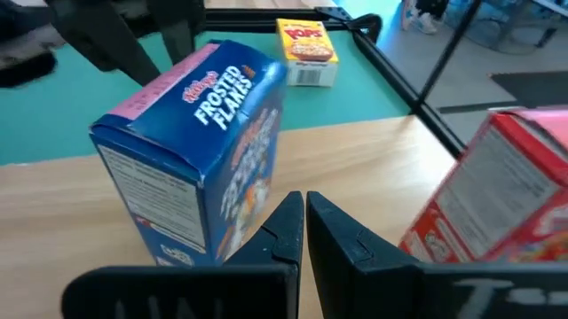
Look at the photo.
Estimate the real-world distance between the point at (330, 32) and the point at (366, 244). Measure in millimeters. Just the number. 524
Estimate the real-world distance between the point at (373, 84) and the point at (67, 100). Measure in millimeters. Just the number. 397
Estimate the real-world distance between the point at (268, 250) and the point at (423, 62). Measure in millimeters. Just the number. 2601
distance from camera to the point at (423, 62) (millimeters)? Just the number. 2275
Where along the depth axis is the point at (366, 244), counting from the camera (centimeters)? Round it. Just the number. 7
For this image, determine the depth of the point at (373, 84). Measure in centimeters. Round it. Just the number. 43
